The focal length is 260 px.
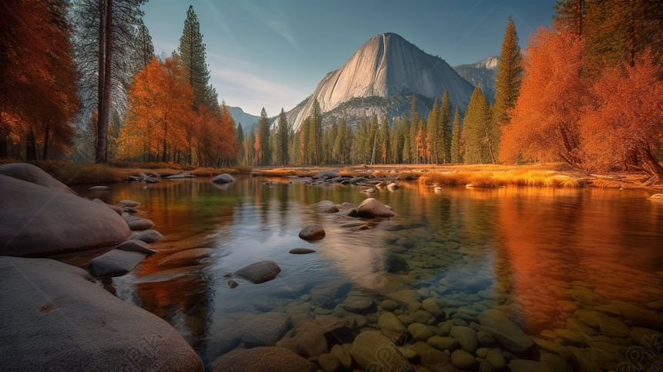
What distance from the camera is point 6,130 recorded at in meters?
16.1

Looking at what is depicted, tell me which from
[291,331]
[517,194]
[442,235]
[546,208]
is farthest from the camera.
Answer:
[517,194]

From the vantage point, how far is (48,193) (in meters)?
5.12

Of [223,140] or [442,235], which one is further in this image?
[223,140]

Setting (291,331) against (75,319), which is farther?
(291,331)

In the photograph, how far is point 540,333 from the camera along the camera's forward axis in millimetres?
2633

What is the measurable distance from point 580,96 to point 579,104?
507mm

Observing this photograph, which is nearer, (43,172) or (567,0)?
(43,172)

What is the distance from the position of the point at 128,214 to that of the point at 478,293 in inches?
376

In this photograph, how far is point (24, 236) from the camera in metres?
4.11

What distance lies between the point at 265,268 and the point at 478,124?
2091 inches

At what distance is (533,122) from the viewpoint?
1955 centimetres

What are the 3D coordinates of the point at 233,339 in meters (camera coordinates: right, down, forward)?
(-0.95, 1.47, 2.55)

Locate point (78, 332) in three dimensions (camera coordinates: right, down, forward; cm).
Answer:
(-174, 100, 181)

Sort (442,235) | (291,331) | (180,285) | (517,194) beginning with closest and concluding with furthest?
1. (291,331)
2. (180,285)
3. (442,235)
4. (517,194)

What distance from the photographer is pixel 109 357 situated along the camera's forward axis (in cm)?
168

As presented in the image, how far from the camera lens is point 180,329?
105 inches

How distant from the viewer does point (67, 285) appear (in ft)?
8.05

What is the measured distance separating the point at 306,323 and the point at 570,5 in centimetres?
3445

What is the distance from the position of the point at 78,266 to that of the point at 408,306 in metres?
4.87

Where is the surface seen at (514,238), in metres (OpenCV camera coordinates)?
(4.43, 1.26, 6.40)

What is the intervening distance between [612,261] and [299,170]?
42.6 metres

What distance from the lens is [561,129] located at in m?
18.9
